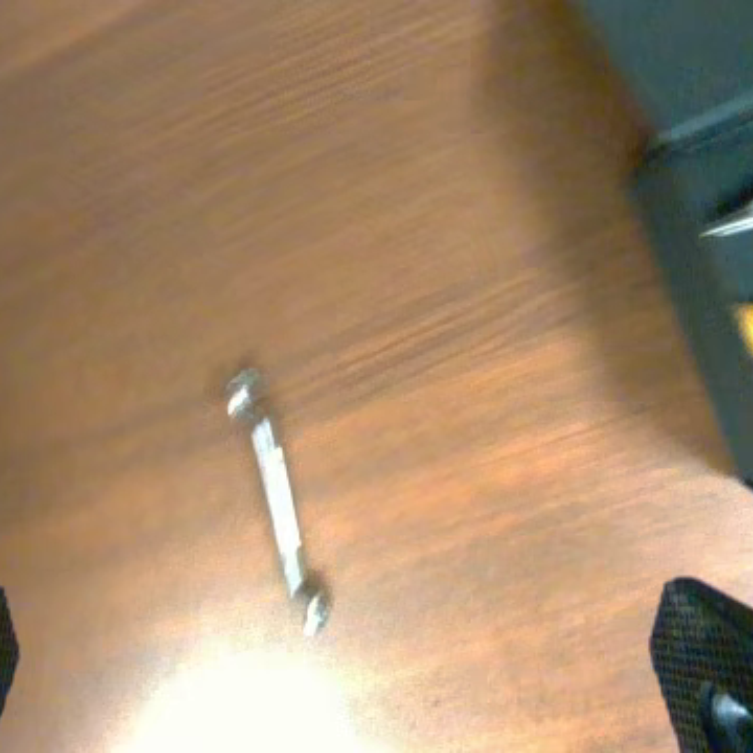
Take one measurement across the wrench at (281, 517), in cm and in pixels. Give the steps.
Actual size ≈ 16.9 cm
Edges: (238, 375), (317, 631)
Size in pixels = √((317 - 238)² + (631 - 375)²) = 268 px
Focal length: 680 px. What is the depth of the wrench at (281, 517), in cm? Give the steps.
Depth = focal length × actual size / size in pixels = 680 × 16.9 / 268 = 42.9 cm
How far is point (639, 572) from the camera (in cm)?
39.5
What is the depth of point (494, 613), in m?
0.412
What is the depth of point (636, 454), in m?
0.388
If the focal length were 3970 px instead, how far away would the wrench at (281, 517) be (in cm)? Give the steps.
Depth = focal length × actual size / size in pixels = 3970 × 16.9 / 268 = 250.3 cm
